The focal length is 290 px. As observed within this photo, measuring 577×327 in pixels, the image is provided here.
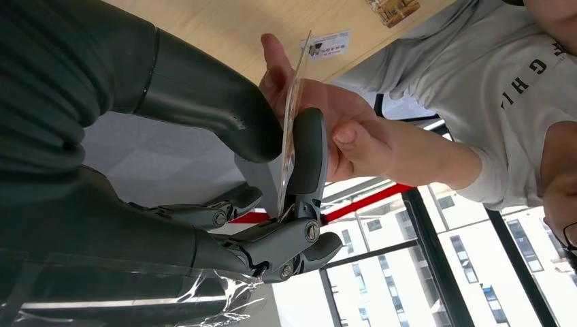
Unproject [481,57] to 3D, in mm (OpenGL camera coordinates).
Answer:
(456, 259, -683)

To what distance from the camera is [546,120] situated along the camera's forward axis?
22.48 inches

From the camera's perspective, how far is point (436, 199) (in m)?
3.537

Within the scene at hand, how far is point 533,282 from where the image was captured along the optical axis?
9.435ft

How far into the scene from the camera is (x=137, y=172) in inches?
102.86

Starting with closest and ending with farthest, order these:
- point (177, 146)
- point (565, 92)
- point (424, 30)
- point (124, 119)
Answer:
point (565, 92) → point (424, 30) → point (124, 119) → point (177, 146)

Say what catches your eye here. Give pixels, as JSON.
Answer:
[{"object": "thin card", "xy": [288, 130]}]

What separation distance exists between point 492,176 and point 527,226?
10.432 ft

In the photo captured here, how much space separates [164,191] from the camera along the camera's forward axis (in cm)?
329.6

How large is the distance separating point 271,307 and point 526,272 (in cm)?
264.1

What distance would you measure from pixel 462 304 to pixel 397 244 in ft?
3.084

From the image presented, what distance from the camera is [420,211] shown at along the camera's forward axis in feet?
11.609

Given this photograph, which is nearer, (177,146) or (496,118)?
(496,118)

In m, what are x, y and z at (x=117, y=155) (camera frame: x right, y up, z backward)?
(-1.310, 0.091, -2.241)

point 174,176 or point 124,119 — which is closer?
point 124,119

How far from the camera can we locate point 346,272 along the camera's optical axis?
13.627 ft

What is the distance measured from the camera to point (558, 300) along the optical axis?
2.751 meters

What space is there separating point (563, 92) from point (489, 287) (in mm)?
3311
